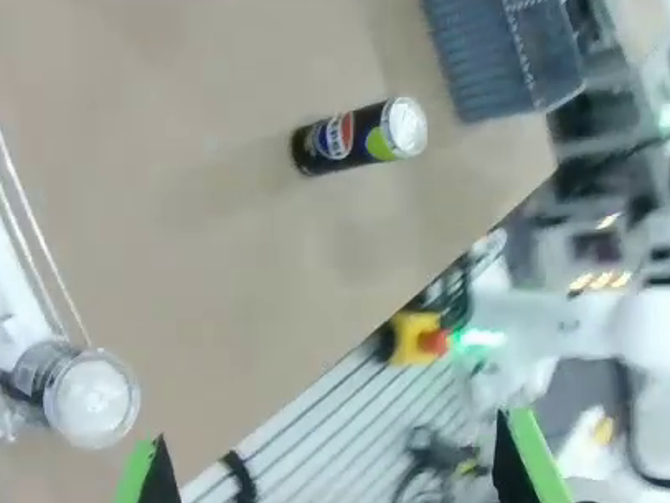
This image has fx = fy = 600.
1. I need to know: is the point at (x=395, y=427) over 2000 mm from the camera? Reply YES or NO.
NO.
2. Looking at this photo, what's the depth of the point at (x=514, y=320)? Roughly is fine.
988 mm.
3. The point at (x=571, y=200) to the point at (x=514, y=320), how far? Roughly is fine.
1989 mm.
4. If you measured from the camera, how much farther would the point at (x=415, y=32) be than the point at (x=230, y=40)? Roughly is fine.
208 mm.
